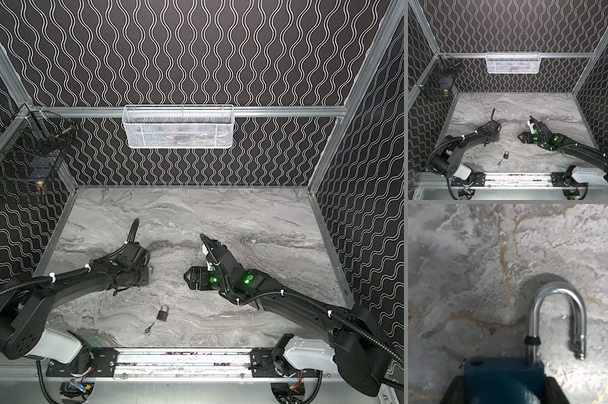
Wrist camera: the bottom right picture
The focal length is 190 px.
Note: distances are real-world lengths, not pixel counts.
Q1. Now find how far the spot at pixel x=426, y=363 is from the spot at pixel x=494, y=368. Round it.
A1. about 4cm

Q2. Now find how far the blue padlock at x=503, y=403 is from the spot at pixel x=560, y=210. Round it.
A2. about 9cm

Q3. Now find how far the spot at pixel x=445, y=330 is from the spot at pixel x=542, y=402. Round it.
A3. about 6cm

Q4. Now find how far the spot at pixel x=426, y=392 is from the spot at pixel x=551, y=297. Round it.
A4. about 8cm

Q5. Find the depth of the blue padlock at x=503, y=403. Round it.
A5. about 9cm

Q6. More than 6cm between the camera and the spot at pixel x=542, y=402? (Y/N)
A6. Y

Q7. Is distance camera to the spot at pixel x=551, y=297 smaller than 6.6cm? (Y/N)
A7. N

Q8. The spot at pixel x=494, y=368 is how far from the camera? Round it.
A8. about 9cm

